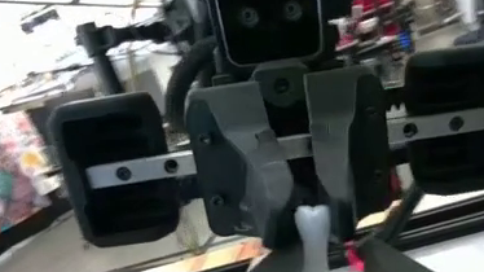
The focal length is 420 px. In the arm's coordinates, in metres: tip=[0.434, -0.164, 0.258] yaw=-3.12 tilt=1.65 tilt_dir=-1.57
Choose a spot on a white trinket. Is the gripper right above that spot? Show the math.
White trinket: at (315, 251)
Where the gripper would land: below the picture
Error right in the picture ≈ -0.005 m
Error up in the picture ≈ 0.007 m
Picture right, in the arm's axes = (cos(yaw), sin(yaw)) = (cos(-3.12), sin(-3.12)) = (-1.000, -0.022)
Picture up, in the arm's axes = (-sin(yaw), cos(yaw)) = (0.022, -1.000)
Move = error right × picture right + error up × picture up = -0.005 × (-1.000, -0.022) + 0.007 × (0.022, -1.000) = (0.005, -0.007) m
Target = tip + move = (0.434, -0.164) + (0.005, -0.007) = (0.439, -0.171) m
Distance to move = √(0.005² + (-0.007)²) = 0.009 m
Lined up (within 0.02 m)? 0.009 < 0.02, so yes
